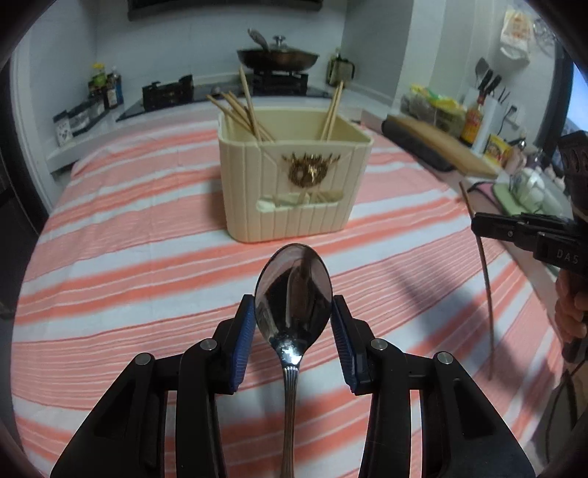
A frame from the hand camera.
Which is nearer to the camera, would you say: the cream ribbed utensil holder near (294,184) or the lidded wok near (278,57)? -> the cream ribbed utensil holder
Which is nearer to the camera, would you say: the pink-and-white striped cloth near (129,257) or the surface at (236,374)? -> the surface at (236,374)
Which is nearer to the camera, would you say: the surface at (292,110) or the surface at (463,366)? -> the surface at (463,366)
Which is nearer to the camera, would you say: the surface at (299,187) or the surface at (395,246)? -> the surface at (299,187)
